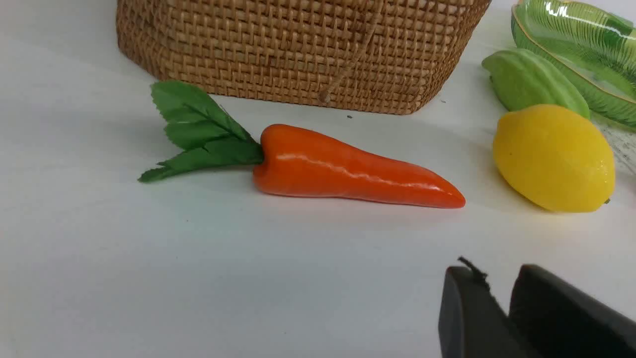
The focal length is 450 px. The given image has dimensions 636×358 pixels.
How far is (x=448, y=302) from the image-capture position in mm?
109

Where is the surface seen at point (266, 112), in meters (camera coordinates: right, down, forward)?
(-0.039, -0.051, 0.317)

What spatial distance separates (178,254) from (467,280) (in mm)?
159

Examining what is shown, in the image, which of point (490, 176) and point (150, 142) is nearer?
point (150, 142)

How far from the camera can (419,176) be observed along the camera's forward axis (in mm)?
279

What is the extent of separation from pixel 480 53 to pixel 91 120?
413mm

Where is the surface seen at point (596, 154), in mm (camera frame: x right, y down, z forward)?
(176, -19, 289)

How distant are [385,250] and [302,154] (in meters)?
0.08

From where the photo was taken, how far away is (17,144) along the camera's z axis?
23.9 cm

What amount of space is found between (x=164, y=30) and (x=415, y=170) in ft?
0.58

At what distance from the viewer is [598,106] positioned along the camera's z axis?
424 millimetres

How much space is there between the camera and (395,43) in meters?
0.30

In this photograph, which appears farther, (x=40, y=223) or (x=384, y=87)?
(x=384, y=87)

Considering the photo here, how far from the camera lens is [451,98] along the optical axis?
1.371ft

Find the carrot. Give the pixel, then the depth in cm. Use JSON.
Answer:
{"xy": [348, 169], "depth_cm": 25.7}

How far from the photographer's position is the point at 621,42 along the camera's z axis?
53.5 centimetres

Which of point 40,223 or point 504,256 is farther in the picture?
point 504,256

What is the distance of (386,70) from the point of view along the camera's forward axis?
0.32 meters
